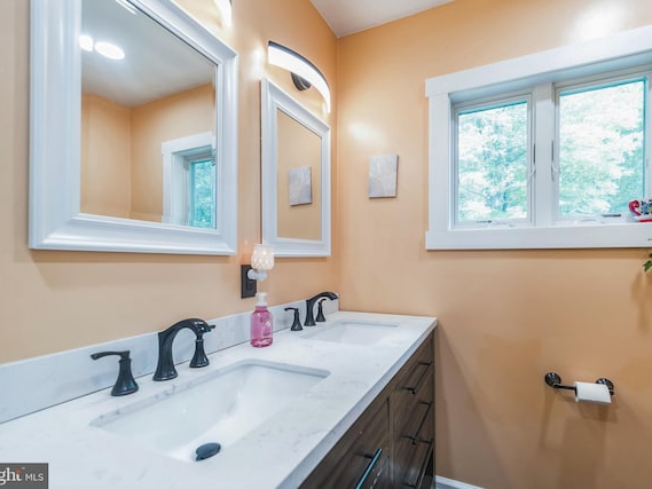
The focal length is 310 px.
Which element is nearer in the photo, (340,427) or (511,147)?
(340,427)

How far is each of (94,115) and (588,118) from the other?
73.1 inches

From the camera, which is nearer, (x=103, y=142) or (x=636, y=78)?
(x=103, y=142)

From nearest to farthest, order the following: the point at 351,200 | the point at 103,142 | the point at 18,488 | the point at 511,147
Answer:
the point at 18,488, the point at 103,142, the point at 511,147, the point at 351,200

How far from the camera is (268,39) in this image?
1312 mm

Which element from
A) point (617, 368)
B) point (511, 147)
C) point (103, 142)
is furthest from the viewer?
point (511, 147)

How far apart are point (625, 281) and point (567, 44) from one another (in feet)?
3.40

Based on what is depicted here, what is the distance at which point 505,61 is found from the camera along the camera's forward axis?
1430 mm

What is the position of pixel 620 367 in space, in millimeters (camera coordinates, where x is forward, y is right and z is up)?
(1225, 1194, -497)

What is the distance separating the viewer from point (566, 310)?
1.31m

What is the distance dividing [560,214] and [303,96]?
1.33m

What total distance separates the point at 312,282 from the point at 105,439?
111 centimetres

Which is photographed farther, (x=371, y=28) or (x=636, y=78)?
(x=371, y=28)

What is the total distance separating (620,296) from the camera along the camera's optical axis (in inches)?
48.2

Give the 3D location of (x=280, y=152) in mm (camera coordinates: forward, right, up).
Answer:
(1363, -196, 397)

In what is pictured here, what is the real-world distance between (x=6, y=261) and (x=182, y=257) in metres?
0.38

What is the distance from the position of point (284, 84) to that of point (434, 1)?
0.91 metres

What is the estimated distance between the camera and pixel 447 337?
1.54 meters

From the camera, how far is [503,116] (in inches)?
60.6

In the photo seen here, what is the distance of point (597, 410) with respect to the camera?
49.6 inches

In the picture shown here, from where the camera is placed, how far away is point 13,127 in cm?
62

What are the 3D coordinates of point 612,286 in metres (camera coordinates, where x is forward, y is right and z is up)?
(1.24, 1.17, -0.17)

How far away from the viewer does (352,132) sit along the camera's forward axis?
1808 mm
